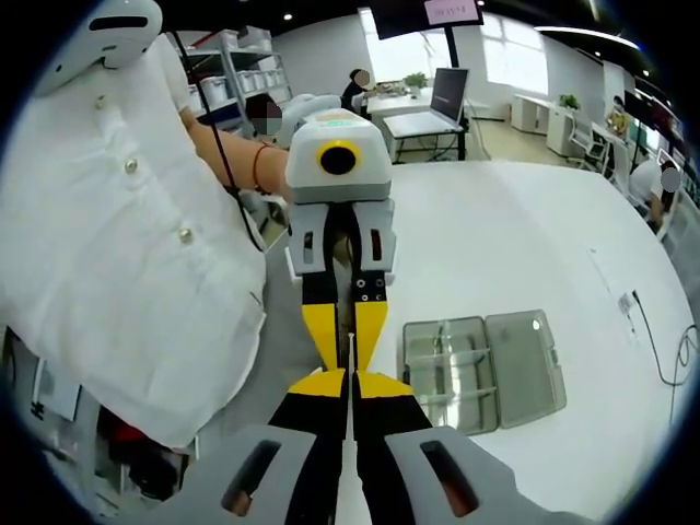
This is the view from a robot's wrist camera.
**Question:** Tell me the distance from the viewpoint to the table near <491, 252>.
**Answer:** about 0.410 meters

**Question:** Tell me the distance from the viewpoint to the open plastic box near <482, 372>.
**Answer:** about 0.261 meters

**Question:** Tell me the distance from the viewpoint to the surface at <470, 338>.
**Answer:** about 0.307 meters

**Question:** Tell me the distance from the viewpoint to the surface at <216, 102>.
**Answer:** about 1.253 meters

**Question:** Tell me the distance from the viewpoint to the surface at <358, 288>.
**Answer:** about 0.150 meters

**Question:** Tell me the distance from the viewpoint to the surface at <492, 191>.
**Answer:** about 0.549 meters

